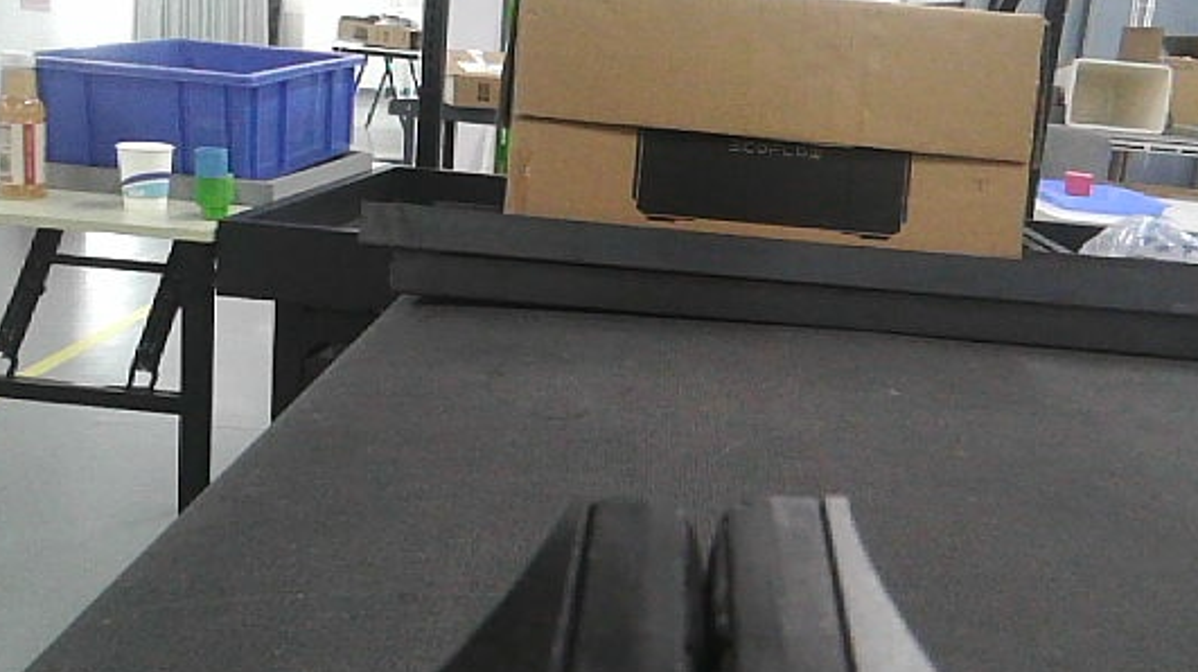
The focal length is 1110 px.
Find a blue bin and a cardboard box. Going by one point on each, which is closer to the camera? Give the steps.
Blue bin: pixel (197, 109), depth ≈ 143.7 cm
Cardboard box: pixel (772, 111), depth ≈ 95.2 cm
Compare the depths: 95.2 < 143.7
Closer: cardboard box
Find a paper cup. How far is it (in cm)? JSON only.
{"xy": [145, 177], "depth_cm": 137.3}
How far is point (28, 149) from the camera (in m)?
1.356
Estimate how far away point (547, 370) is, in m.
0.798
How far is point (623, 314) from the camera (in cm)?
95.9
